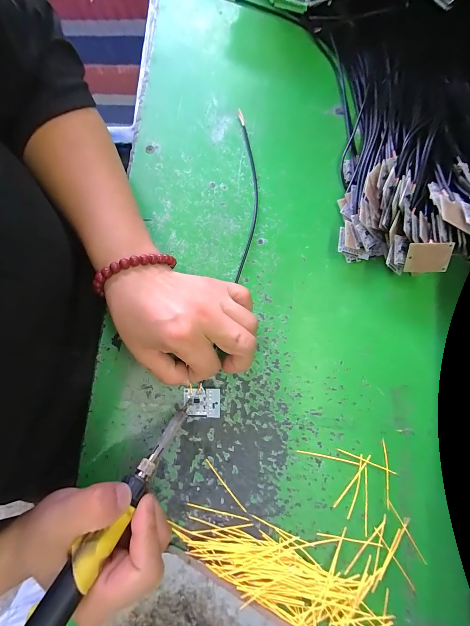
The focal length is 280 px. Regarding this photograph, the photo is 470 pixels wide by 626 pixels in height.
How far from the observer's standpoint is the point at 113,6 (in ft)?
2.279

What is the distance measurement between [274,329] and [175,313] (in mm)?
98

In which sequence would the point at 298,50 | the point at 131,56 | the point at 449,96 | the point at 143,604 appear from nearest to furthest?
the point at 143,604 < the point at 449,96 < the point at 298,50 < the point at 131,56

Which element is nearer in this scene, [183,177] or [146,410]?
[146,410]

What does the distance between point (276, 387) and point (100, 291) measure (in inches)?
6.72

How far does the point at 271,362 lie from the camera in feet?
0.819

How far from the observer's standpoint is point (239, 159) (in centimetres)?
28.4

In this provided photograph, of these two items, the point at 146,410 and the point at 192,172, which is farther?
the point at 192,172

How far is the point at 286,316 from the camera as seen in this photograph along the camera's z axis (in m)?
0.257

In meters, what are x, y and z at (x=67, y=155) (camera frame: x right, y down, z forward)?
(-0.131, -0.123, 0.216)

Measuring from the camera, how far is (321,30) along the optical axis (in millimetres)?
302

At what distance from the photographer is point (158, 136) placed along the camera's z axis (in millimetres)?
290

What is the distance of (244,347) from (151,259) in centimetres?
10.3

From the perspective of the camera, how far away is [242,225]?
271 millimetres

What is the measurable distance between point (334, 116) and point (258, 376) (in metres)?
0.280

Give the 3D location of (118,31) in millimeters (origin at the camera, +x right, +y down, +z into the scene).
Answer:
(-314, -756, 739)

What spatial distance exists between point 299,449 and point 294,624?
12.7cm

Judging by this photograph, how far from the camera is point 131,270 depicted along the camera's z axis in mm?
215

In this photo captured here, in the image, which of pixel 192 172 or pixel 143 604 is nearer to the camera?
pixel 143 604

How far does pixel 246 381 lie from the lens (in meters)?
0.248

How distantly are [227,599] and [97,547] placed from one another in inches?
4.83

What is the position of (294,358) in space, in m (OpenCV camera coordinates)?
(0.054, 0.042, 0.251)

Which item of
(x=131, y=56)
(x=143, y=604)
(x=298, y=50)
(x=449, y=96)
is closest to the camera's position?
(x=143, y=604)
